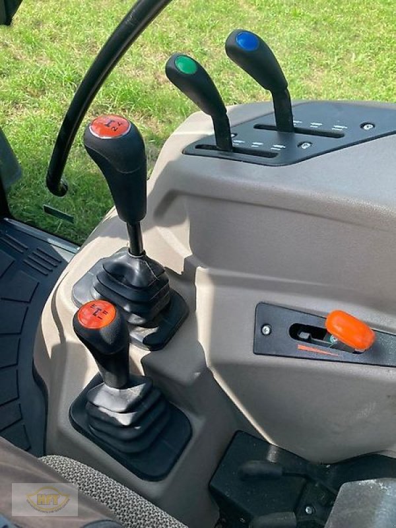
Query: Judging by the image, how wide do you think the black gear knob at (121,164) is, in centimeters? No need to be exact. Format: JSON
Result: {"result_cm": 5}
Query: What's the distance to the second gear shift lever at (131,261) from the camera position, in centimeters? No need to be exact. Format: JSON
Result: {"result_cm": 108}
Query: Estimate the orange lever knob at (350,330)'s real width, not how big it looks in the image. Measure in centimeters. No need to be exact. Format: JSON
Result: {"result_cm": 3}
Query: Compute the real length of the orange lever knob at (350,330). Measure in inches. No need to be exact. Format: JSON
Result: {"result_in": 2}
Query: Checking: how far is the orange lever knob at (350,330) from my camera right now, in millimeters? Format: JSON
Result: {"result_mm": 978}
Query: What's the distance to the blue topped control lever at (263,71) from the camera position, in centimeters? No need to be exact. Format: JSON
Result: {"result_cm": 105}
